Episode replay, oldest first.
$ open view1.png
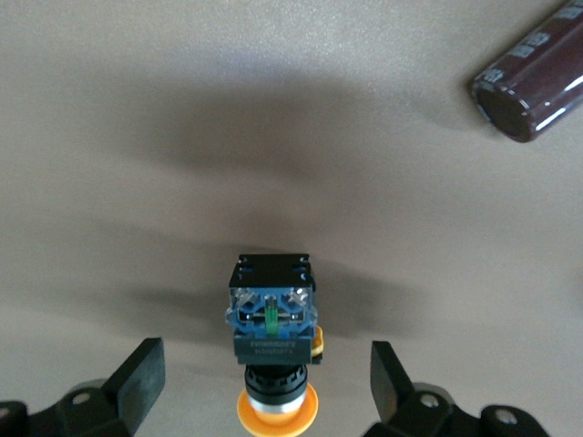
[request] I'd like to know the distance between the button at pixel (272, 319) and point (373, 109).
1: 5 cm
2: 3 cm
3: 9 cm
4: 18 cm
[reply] 3: 9 cm
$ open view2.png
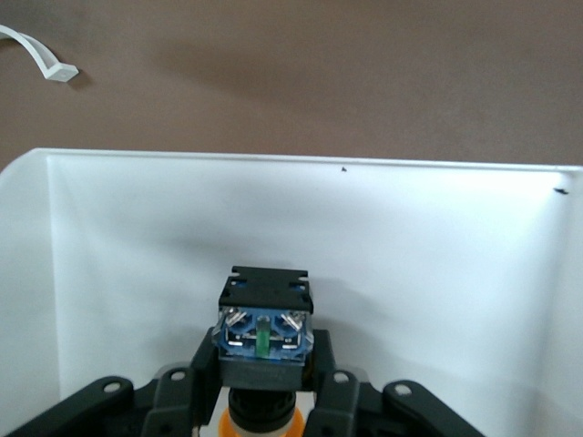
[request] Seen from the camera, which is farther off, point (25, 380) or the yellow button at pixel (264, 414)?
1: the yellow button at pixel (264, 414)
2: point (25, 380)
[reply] 2: point (25, 380)
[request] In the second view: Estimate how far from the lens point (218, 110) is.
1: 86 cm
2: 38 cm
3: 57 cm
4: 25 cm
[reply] 2: 38 cm
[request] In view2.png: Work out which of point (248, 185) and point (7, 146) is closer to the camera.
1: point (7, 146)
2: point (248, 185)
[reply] 2: point (248, 185)
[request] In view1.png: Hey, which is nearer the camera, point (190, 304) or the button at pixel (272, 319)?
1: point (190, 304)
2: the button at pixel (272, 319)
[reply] 2: the button at pixel (272, 319)
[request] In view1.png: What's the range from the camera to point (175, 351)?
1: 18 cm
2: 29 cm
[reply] 1: 18 cm
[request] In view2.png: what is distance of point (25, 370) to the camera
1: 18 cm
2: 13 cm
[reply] 1: 18 cm
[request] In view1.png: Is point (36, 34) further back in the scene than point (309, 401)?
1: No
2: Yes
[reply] 1: No
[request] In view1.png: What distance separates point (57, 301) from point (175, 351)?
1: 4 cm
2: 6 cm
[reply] 2: 6 cm
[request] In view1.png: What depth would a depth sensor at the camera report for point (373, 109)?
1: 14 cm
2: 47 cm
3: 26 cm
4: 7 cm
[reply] 1: 14 cm
